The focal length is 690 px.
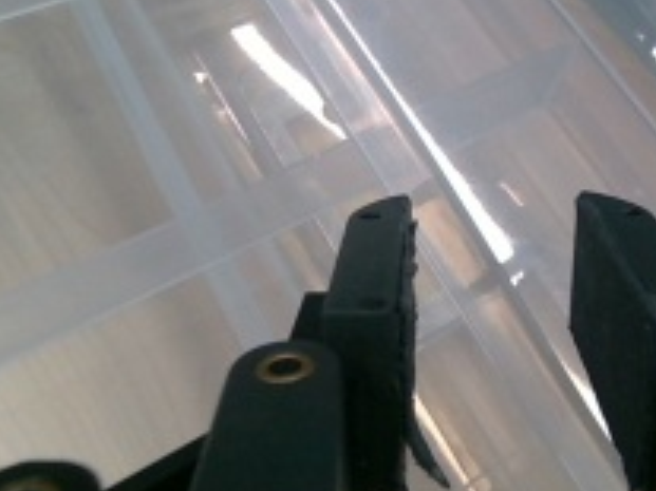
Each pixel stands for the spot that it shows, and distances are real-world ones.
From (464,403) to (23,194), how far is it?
0.18 metres

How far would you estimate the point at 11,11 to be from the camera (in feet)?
1.02

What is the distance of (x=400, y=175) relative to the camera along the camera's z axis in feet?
0.93

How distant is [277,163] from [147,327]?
8.0 centimetres

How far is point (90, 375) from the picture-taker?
0.25m

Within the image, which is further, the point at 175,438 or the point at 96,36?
the point at 96,36

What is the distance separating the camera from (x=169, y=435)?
0.807 feet

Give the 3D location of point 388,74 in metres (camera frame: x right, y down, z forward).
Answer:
(0.027, -0.076, 0.301)

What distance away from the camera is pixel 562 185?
0.28 metres

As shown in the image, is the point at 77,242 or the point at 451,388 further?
the point at 77,242

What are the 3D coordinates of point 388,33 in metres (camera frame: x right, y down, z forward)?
(0.028, -0.098, 0.311)

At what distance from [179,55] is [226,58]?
0.79 inches

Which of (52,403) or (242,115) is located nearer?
(52,403)

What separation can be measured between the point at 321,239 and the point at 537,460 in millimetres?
114

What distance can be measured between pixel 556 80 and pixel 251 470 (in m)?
0.29

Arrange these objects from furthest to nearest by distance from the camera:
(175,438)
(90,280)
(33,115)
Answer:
(33,115) > (90,280) > (175,438)

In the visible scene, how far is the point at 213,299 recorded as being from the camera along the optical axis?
0.27 meters

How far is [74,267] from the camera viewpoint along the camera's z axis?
0.27 metres

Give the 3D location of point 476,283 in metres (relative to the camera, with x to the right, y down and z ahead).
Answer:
(0.059, 0.015, 0.265)

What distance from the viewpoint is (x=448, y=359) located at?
0.25m

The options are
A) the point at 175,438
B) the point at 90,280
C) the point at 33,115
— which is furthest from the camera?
the point at 33,115

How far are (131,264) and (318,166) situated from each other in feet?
0.26

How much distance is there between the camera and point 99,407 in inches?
9.83
